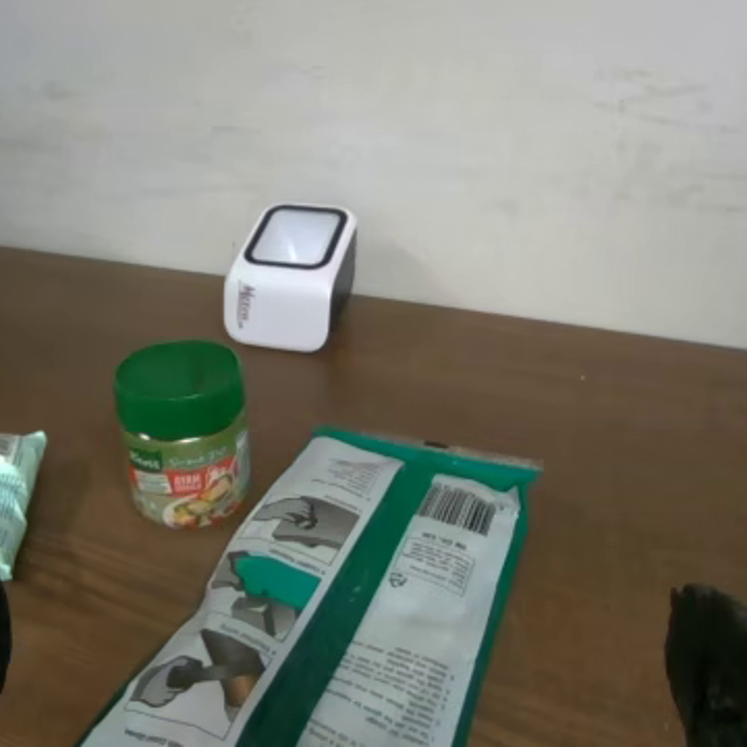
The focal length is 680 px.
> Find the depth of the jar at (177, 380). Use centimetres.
approximately 33.8 centimetres
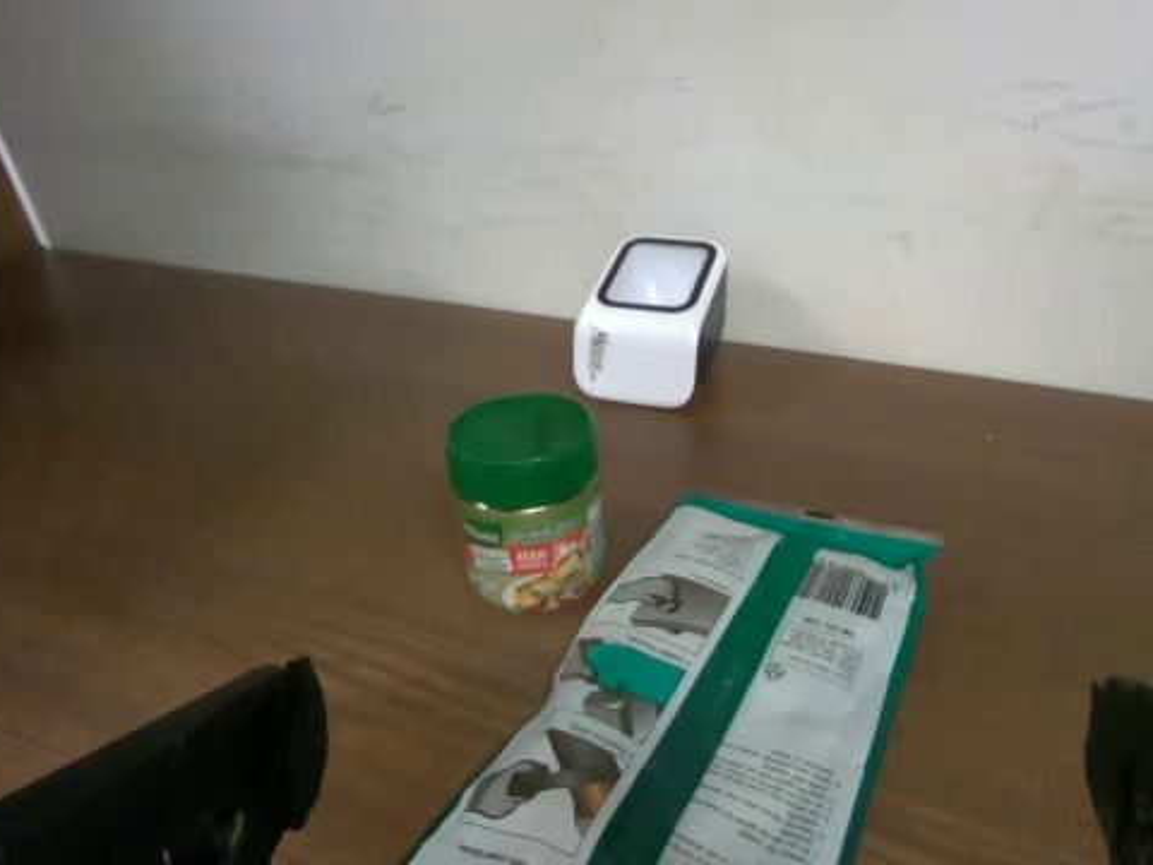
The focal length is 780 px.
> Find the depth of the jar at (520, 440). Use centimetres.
approximately 33.9 centimetres
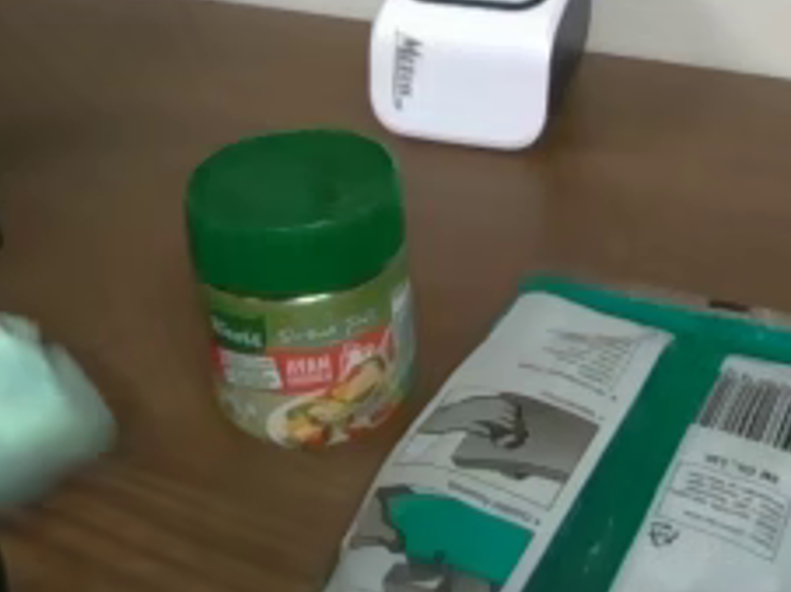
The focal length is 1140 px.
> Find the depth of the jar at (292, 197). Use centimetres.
approximately 33.8 centimetres
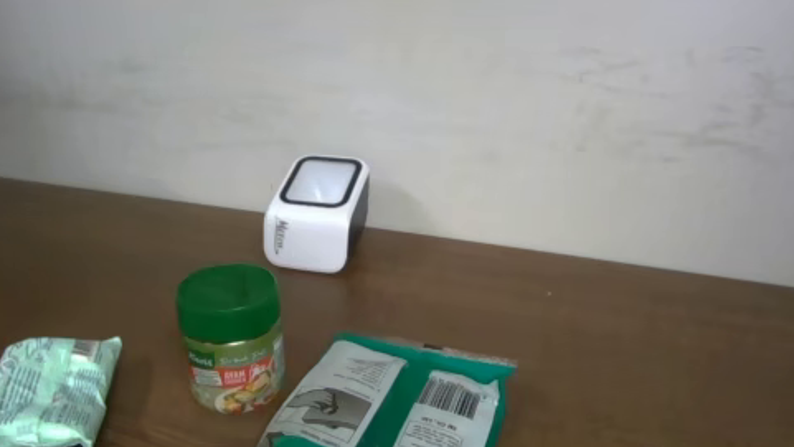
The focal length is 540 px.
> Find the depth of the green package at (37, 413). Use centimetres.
approximately 31.6 centimetres
